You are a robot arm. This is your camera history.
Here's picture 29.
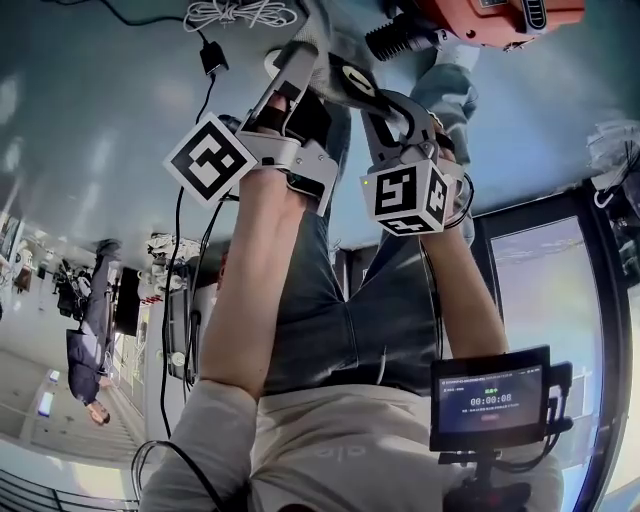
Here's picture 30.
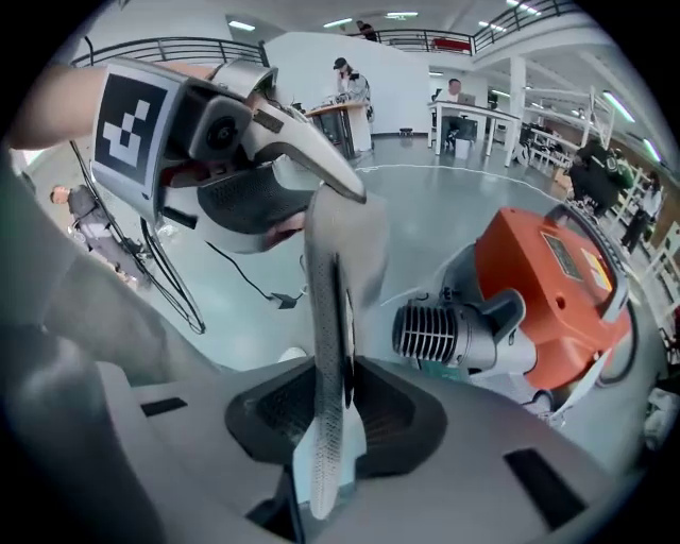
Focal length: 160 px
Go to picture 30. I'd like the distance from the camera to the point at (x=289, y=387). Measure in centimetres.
6.5 centimeters
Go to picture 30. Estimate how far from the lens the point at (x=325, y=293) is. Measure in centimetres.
9.6 centimeters
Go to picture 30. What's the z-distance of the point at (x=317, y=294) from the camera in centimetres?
9.5 centimeters
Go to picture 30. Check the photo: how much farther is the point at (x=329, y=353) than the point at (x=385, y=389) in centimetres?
2.8 centimeters
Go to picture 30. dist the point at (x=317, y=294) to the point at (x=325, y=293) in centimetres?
0.5 centimeters
